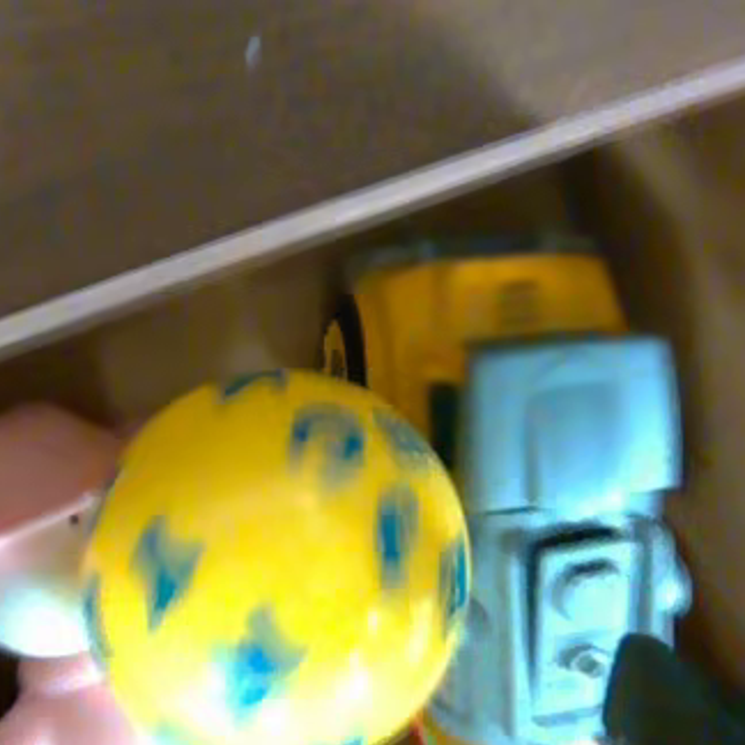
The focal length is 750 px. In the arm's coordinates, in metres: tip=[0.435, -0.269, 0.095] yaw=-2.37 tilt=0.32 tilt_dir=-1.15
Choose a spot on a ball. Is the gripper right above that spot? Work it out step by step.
Ball: at (274, 562)
Going straight down, the gripper lands at: (258, 672)
Gap right in the picture ≈ 0.003 m
Gap up in the picture ≈ 0.014 m
Picture right, in the arm's axes = (cos(yaw), sin(yaw)) = (cos(-2.37), sin(-2.37)) = (-0.717, -0.697)
Picture up, in the arm's axes = (-sin(yaw), cos(yaw)) = (0.697, -0.717)
Move = gap right × picture right + gap up × picture up = 0.003 × (-0.717, -0.697) + 0.014 × (0.697, -0.717) = (0.008, -0.012) m
Target = tip + move = (0.435, -0.269) + (0.008, -0.012) = (0.443, -0.281) m
Distance to move = √(0.008² + (-0.012)²) = 0.014 m
Lined up (within 0.02 m)? 0.014 < 0.02, so yes
